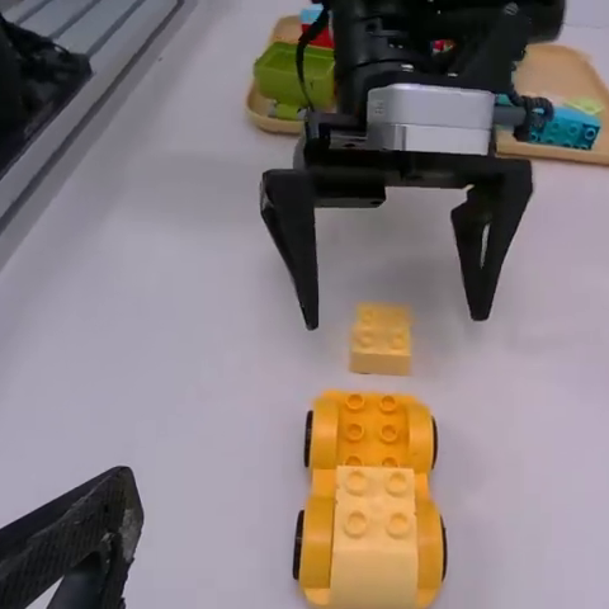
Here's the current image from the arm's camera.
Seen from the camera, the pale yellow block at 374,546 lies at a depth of 184 millimetres.
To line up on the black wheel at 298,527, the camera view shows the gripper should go down.
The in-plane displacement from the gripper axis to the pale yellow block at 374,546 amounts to 3 millimetres to the left and 86 millimetres down.
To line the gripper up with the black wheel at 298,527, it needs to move 34 millimetres to the left.
